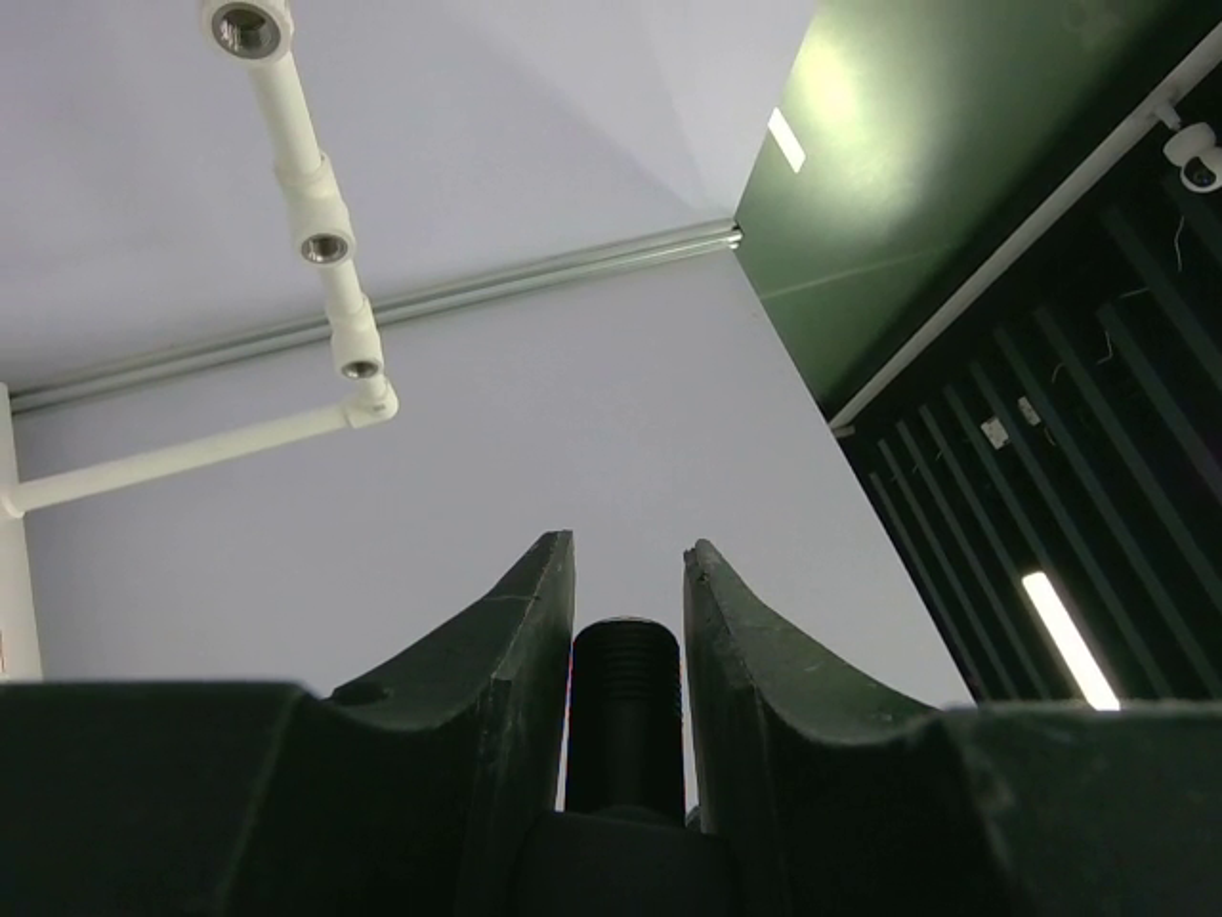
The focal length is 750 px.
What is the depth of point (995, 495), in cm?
221.0
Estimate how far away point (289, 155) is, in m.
0.43
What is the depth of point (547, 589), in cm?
11.2
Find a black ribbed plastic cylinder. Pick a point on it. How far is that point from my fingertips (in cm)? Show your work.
Where the fingertips would meet: pixel (625, 556), depth ≈ 14.9 cm
Black ribbed plastic cylinder: pixel (625, 715), depth ≈ 12.8 cm
Ahead = object depth − fingertip depth = 12.8 − 14.9 = -2.1 cm
Right of the fingertips ≈ 0.0 cm
Down from the fingertips ≈ 2.5 cm
Total distance = √(ahead² + right² + down²) = √((-2.1)² + 0.0² + 2.5²) = 3.3 cm
